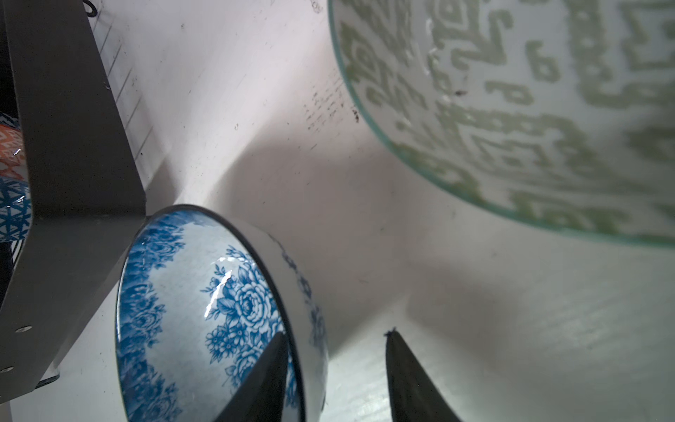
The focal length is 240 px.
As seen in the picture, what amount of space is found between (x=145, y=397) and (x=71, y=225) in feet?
0.322

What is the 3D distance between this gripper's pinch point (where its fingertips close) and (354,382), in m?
0.042

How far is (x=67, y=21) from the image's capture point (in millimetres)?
201

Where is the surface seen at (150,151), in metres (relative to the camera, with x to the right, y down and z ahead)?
(-0.166, -0.047, 0.211)

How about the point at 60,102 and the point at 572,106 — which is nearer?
the point at 572,106

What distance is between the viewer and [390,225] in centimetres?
11.0

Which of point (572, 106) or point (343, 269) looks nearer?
point (572, 106)

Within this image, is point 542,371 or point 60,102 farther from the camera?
point 60,102

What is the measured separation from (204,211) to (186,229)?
37 millimetres

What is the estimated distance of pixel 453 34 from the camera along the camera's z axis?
0.283ft

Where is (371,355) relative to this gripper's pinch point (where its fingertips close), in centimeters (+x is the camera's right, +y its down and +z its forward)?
(1.8, 1.7, 2.1)

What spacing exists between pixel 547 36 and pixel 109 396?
1.437 feet

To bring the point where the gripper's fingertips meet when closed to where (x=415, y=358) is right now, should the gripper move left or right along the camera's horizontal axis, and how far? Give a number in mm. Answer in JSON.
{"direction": "right", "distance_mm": 26}

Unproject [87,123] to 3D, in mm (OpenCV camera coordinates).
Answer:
(-172, -54, 163)

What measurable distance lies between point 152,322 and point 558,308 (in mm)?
186

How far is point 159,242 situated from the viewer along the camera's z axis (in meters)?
0.115

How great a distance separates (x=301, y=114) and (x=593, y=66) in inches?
4.56

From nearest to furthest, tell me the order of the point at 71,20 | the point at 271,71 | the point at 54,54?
the point at 271,71 → the point at 54,54 → the point at 71,20

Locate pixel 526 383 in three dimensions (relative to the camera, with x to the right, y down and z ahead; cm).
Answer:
(7.0, 6.0, 8.7)

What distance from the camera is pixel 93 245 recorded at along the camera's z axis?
0.516 ft

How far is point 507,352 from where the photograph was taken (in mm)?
89

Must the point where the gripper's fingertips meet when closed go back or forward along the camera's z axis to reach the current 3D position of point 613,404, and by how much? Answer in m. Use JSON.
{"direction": "back", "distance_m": 0.018}

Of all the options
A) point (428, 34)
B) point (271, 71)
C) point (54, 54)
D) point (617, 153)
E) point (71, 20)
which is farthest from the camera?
point (71, 20)

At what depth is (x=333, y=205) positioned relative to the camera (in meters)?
0.123

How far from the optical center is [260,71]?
5.78 inches

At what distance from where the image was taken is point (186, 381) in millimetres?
132

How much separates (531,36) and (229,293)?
0.586ft
